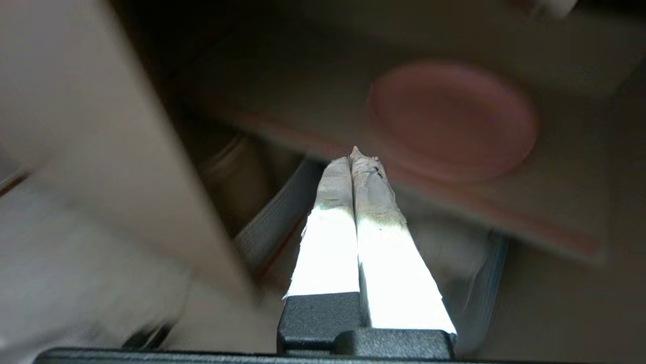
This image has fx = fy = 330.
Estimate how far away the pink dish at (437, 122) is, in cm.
40.2
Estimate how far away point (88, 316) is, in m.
0.761
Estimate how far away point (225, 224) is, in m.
0.436
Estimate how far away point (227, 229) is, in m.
0.446
